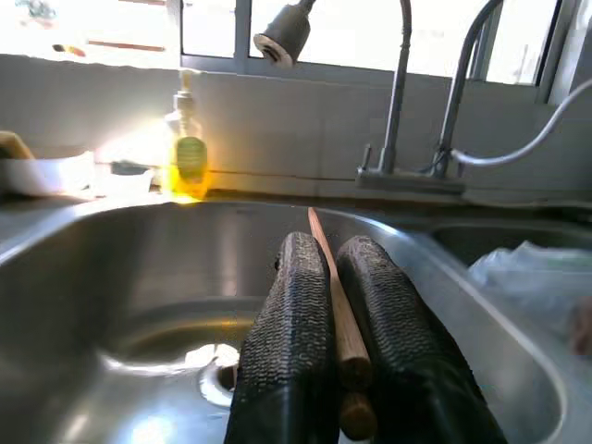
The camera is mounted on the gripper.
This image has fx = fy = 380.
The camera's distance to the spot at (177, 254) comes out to 22.5in.
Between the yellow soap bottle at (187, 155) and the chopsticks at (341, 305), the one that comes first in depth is the chopsticks.
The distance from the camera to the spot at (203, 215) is 22.7in.
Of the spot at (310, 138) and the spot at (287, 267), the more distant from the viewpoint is the spot at (310, 138).
